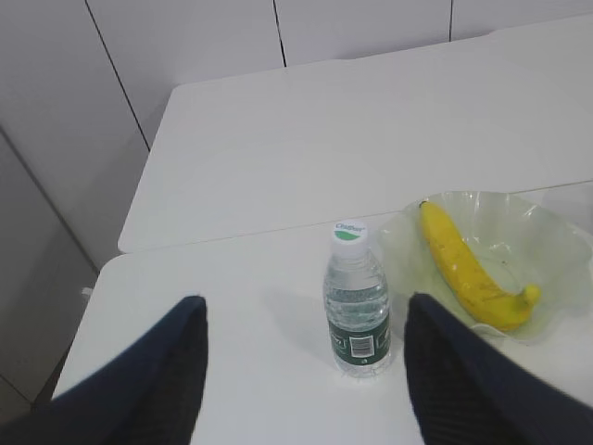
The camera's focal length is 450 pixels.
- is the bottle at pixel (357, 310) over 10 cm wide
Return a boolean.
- False
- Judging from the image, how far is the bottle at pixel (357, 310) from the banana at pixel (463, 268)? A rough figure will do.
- 17 cm.
